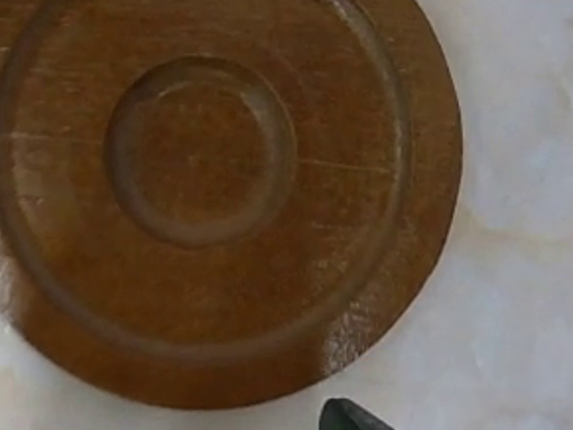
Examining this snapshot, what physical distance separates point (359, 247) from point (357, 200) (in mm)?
10

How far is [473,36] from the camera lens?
0.200 m

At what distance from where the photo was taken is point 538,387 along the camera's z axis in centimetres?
20.4

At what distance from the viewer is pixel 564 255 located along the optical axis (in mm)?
204

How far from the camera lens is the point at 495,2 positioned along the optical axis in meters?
0.201

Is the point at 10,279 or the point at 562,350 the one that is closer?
the point at 10,279

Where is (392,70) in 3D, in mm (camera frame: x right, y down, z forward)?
(21, -30, 188)

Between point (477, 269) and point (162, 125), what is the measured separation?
0.257ft

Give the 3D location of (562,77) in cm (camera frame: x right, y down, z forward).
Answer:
(6.0, -3.0, 20.3)

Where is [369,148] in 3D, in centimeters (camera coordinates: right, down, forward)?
(1.7, -1.4, 18.9)

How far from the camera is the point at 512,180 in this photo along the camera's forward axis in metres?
0.202

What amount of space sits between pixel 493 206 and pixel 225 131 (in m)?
0.063

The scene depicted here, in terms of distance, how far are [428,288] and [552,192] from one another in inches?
1.38

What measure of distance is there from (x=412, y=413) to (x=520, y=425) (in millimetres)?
25

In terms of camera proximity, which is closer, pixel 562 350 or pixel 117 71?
pixel 117 71

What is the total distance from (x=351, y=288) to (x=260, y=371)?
0.027 meters

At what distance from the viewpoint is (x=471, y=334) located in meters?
0.201

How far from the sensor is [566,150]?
204 mm

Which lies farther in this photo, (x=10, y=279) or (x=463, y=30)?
(x=463, y=30)

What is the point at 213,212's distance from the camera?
0.186 m

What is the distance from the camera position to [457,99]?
0.656ft
